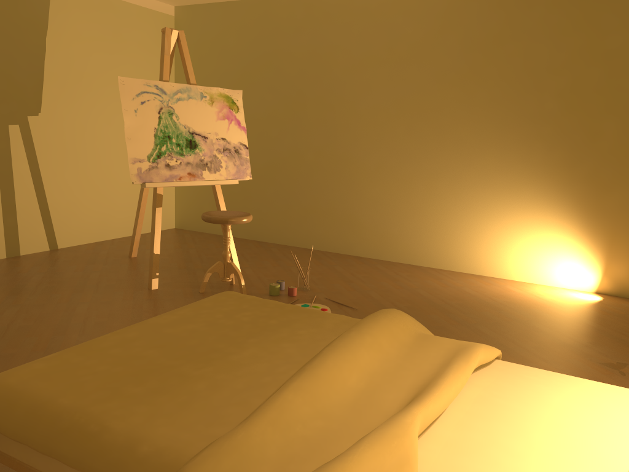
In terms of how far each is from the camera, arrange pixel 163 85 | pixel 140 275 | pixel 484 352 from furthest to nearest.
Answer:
pixel 140 275 > pixel 163 85 > pixel 484 352

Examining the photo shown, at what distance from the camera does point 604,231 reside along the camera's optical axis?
4156 millimetres

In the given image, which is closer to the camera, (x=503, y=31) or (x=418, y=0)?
(x=503, y=31)

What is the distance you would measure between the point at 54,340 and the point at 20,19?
9.61 ft

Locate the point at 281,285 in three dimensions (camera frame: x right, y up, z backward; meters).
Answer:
(-0.24, -0.36, -3.92)

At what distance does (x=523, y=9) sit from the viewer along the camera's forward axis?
421 cm

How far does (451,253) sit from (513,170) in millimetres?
868

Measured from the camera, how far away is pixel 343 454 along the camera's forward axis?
3.37ft

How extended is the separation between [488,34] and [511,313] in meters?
2.25

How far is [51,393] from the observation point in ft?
4.60

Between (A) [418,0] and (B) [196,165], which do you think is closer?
(B) [196,165]

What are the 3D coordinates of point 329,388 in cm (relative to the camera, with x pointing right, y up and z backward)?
(4, -40, -142)

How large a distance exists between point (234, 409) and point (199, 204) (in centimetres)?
485

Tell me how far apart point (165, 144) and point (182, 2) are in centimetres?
250

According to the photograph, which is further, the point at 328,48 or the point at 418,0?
the point at 328,48

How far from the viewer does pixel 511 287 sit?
430 cm

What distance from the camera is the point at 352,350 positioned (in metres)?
1.62

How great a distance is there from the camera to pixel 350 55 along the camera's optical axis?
4.94 meters

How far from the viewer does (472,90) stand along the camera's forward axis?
14.7ft

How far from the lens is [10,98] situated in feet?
14.4

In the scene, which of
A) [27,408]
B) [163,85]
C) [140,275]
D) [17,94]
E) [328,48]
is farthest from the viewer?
[328,48]

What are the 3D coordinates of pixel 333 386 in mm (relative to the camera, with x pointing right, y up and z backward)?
(50, -397, -1440)

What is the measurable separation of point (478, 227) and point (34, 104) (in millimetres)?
3873
